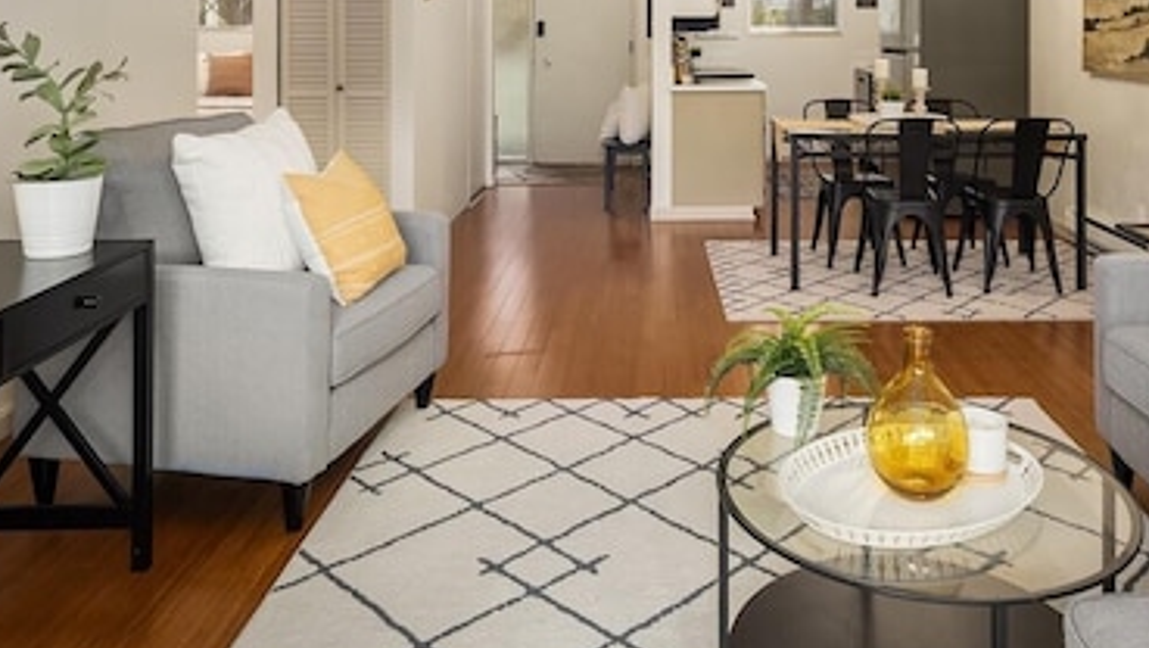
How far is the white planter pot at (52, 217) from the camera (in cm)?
255.3
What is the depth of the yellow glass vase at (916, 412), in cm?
191.4
